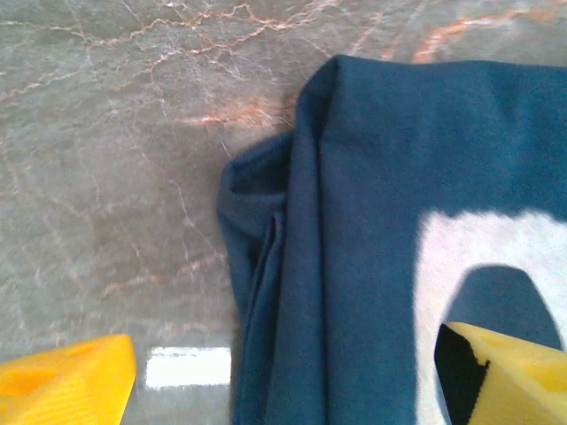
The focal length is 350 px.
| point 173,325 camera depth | 135 mm |
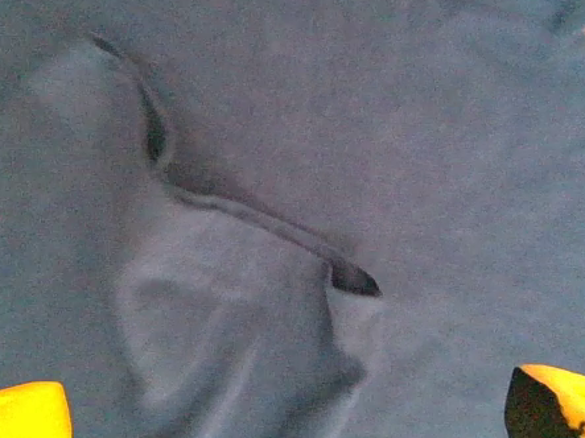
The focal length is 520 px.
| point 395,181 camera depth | 191 mm |
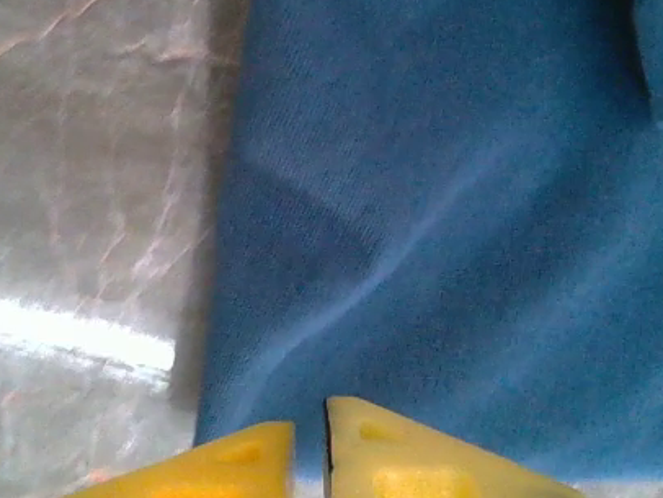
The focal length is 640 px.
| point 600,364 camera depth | 170 mm |
